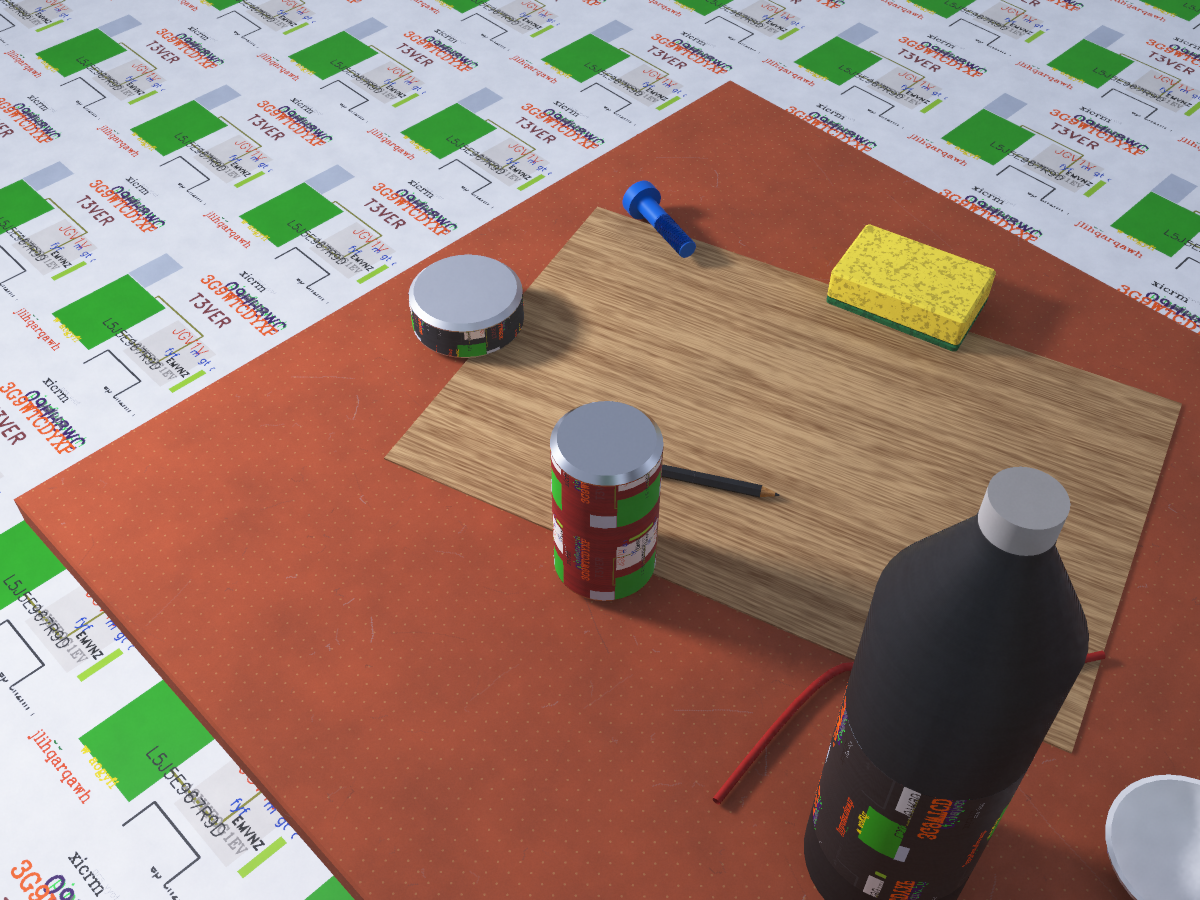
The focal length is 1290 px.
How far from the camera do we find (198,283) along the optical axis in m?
2.336

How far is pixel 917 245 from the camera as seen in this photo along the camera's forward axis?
39.40 inches

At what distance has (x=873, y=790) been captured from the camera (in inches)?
23.17

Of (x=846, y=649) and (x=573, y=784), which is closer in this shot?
(x=573, y=784)

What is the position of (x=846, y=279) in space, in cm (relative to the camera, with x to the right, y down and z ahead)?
(18.7, -12.9, 97.7)

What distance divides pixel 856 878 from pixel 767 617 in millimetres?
196

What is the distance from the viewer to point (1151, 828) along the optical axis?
2.349 ft

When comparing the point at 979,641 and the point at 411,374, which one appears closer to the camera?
the point at 979,641

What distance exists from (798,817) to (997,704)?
0.811 ft

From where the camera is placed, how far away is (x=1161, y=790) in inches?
28.19

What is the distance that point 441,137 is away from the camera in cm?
263.6

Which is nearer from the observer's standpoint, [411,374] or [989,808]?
[989,808]

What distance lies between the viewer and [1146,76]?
280.1cm

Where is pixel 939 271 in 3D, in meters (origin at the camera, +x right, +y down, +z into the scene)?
(0.258, -0.136, 0.981)

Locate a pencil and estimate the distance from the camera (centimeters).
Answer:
(716, 482), 87.3 centimeters

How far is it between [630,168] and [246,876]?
1029mm

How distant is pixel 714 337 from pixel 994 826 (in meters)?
0.463

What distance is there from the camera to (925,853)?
0.606m

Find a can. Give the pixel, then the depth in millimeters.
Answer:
(605, 498), 736 millimeters
